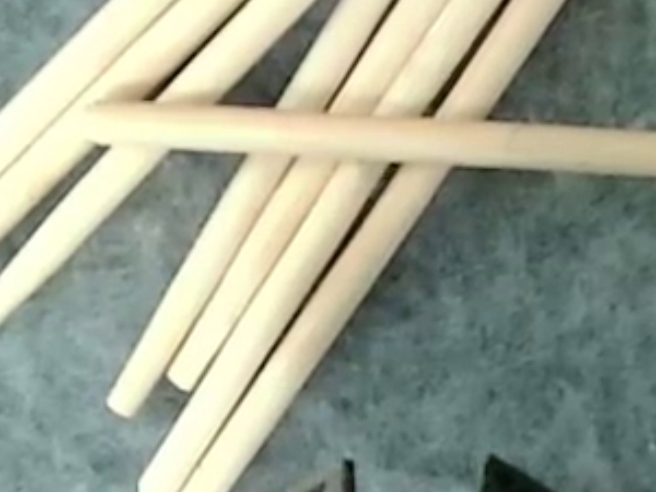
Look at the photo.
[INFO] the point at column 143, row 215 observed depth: 14.0 centimetres
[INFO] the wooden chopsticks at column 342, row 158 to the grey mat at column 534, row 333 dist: 3.4 centimetres
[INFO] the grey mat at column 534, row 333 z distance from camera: 13.0 centimetres
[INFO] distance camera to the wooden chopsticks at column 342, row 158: 13.0 centimetres
